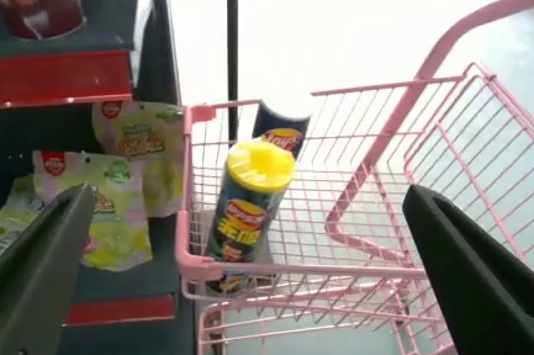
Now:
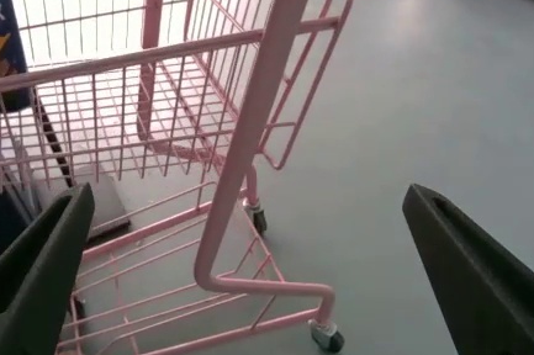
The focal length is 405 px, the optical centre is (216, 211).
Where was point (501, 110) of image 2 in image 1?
out of view
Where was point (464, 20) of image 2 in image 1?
out of view
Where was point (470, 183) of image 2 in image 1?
out of view
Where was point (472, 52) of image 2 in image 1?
out of view
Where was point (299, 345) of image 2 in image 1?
out of view
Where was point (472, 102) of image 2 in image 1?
out of view
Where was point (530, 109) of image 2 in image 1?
out of view
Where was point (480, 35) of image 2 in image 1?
out of view
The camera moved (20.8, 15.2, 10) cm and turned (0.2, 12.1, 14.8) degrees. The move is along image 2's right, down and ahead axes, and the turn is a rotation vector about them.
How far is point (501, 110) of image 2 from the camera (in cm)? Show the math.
Same point in image 1: out of view, so can't triangulate
Depth by eye ≈ 159.6 cm
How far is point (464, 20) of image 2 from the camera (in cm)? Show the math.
Same point in image 1: out of view, so can't triangulate
Depth by eye ≈ 212.1 cm
